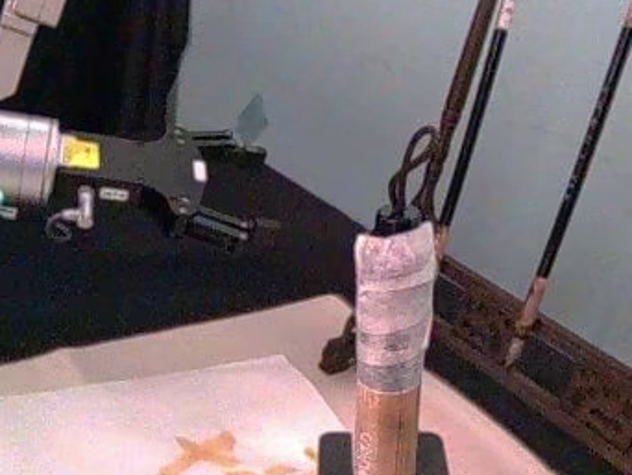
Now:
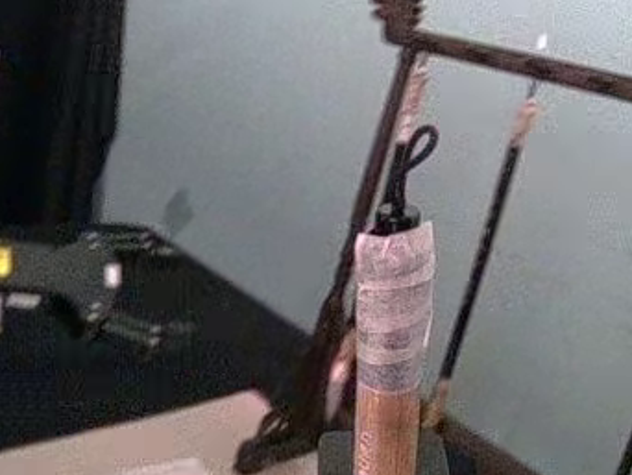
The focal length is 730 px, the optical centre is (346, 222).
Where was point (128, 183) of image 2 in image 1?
[200, 91]
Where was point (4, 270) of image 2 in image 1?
[94, 164]
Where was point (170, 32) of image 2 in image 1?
out of view
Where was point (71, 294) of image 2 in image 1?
[159, 189]
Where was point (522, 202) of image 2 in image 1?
[630, 92]
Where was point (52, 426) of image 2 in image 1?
[145, 319]
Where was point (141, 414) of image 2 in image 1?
[231, 310]
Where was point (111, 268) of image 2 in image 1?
[198, 164]
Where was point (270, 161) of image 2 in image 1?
[353, 59]
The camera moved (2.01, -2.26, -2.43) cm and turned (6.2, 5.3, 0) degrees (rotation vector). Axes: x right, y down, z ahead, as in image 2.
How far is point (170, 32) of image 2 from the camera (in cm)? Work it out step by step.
In image 1: out of view, so can't triangulate
Depth ≈ 100.7 cm
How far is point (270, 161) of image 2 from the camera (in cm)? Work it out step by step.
In image 1: (353, 59)
Lens distortion: small
Corrected for the turn = (353, 59) rotated by (-6.2, -5.3, 0) degrees = (286, 140)
Shift in y = 140 - 161 = -21 px
Pixels from centre = 140 - 222 = -82 px
Depth = (focal length * move down - pixels from centre * move ahead) / shift = (730 * (-2.26) - (-82) * (-2.43)) / (-21) = (-1649.8 - 199.26) / (-21) = -1849.06 / (-21) = 88.1 cm
